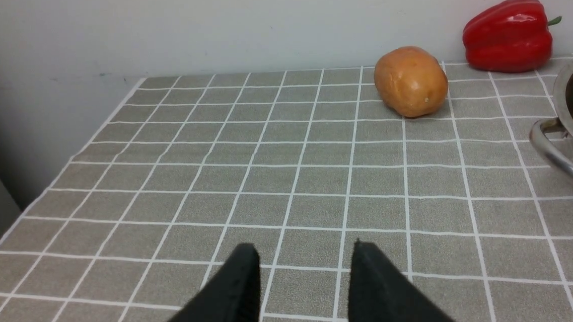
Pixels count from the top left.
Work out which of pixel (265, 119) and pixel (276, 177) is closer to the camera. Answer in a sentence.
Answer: That would be pixel (276, 177).
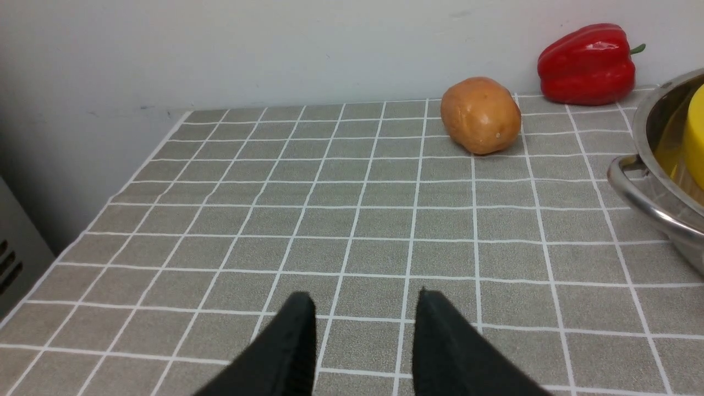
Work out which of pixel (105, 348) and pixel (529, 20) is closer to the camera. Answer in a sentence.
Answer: That would be pixel (105, 348).
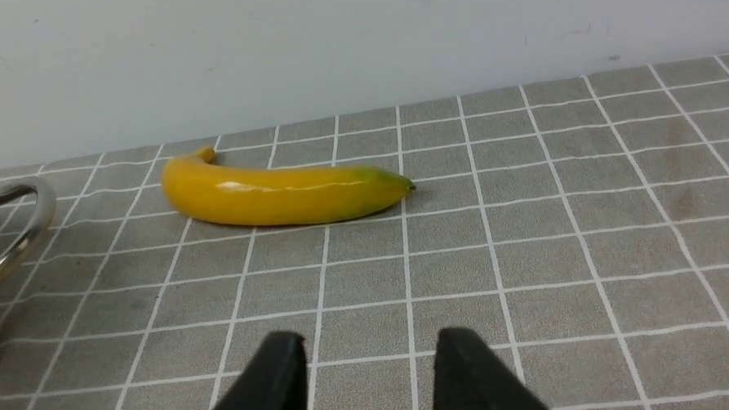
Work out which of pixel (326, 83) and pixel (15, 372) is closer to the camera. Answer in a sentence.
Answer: That would be pixel (15, 372).
